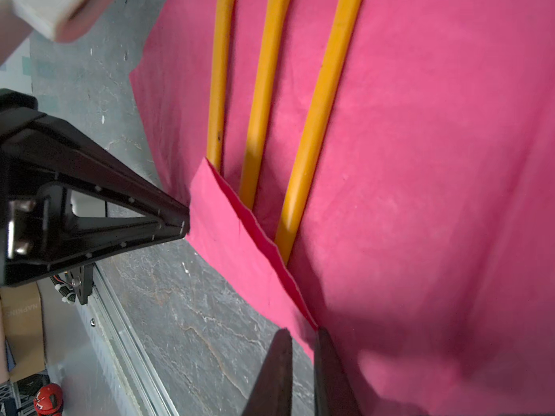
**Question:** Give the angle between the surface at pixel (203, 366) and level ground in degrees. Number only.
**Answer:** 0

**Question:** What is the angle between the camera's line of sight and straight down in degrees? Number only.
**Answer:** 44

